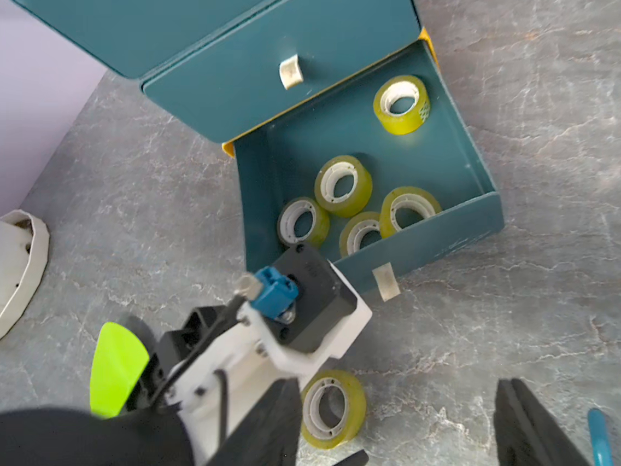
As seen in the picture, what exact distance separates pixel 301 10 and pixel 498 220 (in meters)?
0.180

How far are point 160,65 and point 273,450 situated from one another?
0.757 ft

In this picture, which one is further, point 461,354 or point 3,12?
point 3,12

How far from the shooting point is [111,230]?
48.9 cm

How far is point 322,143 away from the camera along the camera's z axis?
363 millimetres

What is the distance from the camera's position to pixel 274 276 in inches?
6.76

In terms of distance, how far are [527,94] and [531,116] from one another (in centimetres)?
2.2

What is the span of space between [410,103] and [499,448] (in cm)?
28.7

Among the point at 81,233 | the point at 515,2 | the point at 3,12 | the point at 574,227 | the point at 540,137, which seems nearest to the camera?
the point at 574,227

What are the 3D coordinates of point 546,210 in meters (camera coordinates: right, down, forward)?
(0.172, -0.014, 0.238)

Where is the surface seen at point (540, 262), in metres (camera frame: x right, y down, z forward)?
(0.160, 0.020, 0.231)

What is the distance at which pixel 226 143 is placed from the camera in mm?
325

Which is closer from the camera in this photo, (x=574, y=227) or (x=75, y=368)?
(x=574, y=227)

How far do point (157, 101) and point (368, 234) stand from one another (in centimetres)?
17.5

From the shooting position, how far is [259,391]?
6.91 inches

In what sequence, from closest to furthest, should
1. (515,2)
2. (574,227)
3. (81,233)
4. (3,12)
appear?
(574,227), (515,2), (81,233), (3,12)

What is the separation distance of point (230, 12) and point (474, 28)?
0.231m

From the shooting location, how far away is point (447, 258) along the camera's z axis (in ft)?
0.877

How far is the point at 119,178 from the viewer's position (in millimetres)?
516

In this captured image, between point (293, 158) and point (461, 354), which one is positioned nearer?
point (461, 354)

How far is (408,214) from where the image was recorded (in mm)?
276

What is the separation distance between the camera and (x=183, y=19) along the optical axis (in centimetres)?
22.4

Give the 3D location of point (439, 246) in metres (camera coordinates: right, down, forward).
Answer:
(0.092, 0.009, 0.248)
